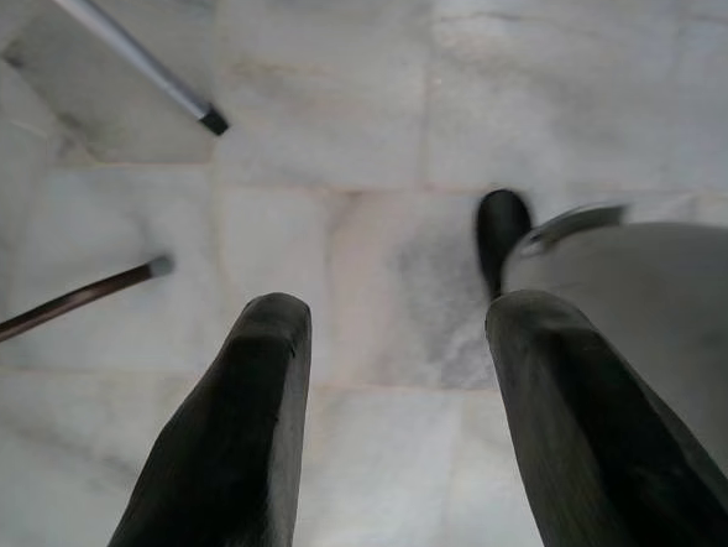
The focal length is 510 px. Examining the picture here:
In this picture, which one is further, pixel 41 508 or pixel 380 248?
pixel 41 508

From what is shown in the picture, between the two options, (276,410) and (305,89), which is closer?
(276,410)

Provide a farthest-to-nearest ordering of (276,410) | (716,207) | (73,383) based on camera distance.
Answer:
(73,383)
(716,207)
(276,410)

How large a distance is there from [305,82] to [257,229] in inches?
7.51

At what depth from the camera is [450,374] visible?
24.81 inches

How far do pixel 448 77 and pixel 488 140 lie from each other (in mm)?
89

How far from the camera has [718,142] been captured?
565mm

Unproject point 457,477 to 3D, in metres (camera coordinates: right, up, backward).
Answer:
(0.121, -0.263, -0.645)

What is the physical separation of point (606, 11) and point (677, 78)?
0.11m

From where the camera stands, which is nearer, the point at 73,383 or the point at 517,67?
the point at 517,67

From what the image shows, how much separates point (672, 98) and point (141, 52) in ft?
1.95

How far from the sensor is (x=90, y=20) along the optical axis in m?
0.49

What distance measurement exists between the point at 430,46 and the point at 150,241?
1.422 feet

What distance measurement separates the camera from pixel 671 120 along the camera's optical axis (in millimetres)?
570

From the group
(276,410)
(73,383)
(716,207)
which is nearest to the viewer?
(276,410)

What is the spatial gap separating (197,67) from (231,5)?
0.09 meters

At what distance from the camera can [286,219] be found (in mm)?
640

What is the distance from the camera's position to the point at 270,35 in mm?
620

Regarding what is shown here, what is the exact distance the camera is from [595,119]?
58.0cm

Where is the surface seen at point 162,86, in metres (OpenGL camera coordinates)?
(-0.228, 0.212, -0.574)

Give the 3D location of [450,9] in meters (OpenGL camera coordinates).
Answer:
(0.101, 0.308, -0.589)

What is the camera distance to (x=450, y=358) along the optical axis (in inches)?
24.73

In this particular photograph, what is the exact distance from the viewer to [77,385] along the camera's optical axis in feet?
2.42
